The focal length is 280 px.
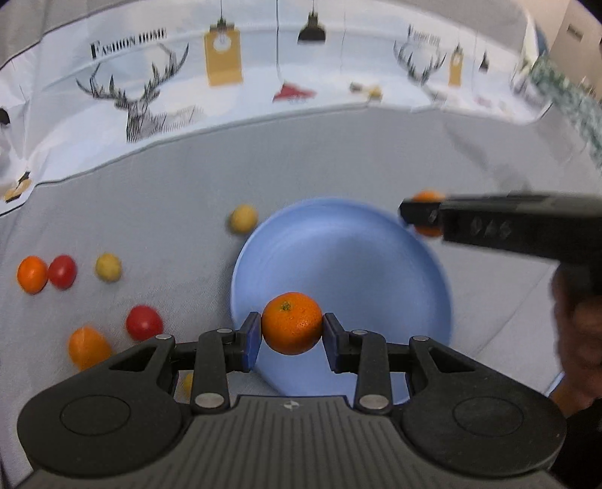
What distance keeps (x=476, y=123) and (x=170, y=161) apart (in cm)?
64.3

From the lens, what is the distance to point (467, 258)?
291 millimetres

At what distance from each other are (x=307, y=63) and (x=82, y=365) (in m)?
0.562

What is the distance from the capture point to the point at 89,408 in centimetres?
4.6

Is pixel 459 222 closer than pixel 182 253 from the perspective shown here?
Yes

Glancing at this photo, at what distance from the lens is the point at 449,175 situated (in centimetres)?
36.8

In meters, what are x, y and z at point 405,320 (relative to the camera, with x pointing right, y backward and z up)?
(0.102, -0.240, -0.063)

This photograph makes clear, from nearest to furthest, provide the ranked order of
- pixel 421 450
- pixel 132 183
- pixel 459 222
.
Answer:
1. pixel 421 450
2. pixel 459 222
3. pixel 132 183

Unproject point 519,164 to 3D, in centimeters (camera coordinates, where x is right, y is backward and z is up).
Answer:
(49.8, -44.8, 19.3)

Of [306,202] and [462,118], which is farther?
[462,118]

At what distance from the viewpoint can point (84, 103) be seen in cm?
31.2

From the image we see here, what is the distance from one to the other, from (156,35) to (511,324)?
63.9 cm

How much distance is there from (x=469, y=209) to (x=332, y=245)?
0.546 ft

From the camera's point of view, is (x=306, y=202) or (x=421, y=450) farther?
(x=306, y=202)

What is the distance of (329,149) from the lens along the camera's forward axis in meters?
0.353

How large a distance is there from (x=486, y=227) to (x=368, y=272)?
160 millimetres

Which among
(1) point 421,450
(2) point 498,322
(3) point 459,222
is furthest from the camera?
(2) point 498,322

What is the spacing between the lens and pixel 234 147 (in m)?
0.333

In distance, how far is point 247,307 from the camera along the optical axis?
0.220 m

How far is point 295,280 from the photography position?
0.817 feet

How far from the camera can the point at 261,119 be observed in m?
0.371

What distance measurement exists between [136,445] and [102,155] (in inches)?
15.42

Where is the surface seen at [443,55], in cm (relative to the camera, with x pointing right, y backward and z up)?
(38.6, -51.5, 50.8)
